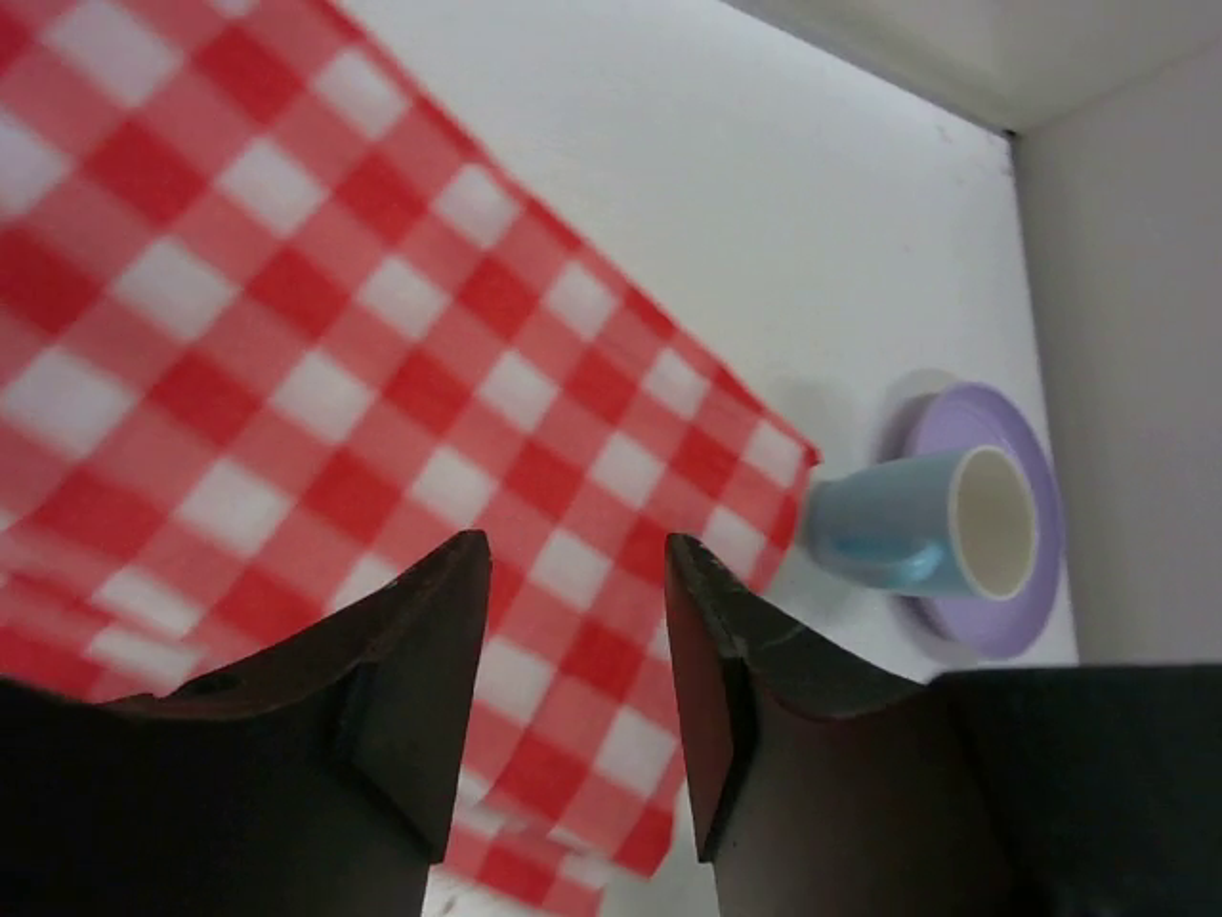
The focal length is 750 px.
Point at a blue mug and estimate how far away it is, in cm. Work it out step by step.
Location: (940, 524)
Edges: (920, 455), (920, 595)
Apparent size = 595 - 455 = 140 px
True size ≈ 7.7 cm
Depth = focal length · true size / apparent size = 750 · 7.7 / 140 = 41.2 cm
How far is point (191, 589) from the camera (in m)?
0.261
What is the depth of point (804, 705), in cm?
6.6
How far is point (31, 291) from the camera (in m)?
0.245
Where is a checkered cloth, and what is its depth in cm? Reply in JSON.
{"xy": [308, 348], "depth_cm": 29.6}
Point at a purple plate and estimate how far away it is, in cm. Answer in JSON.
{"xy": [969, 415], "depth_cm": 55.8}
